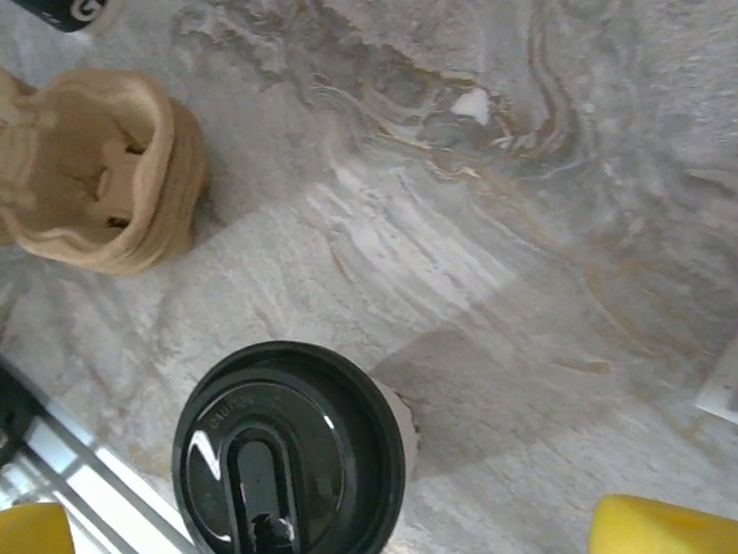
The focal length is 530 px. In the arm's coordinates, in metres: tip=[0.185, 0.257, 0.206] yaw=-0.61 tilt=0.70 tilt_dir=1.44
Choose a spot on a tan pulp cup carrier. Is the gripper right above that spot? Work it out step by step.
Tan pulp cup carrier: pixel (82, 169)
Going straight down, the gripper lands at: (467, 448)
Error right in the image ≈ -0.212 m
Error up in the image ≈ 0.169 m
Image right, in the arm's axes = (cos(yaw), sin(yaw)) = (cos(-0.61), sin(-0.61)) = (0.820, -0.573)
Image up, in the arm's axes = (-sin(yaw), cos(yaw)) = (0.573, 0.820)
Move = error right · image right + error up · image up = -0.212 · (0.820, -0.573) + 0.169 · (0.573, 0.820) = (-0.077, 0.260) m
New position = tip + move = (0.185, 0.257) + (-0.077, 0.260) = (0.108, 0.517) m
Length of the move = √((-0.077)² + 0.260²) = 0.271 m
Lined up (within 0.02 m)? 0.271 ≥ 0.02, so no
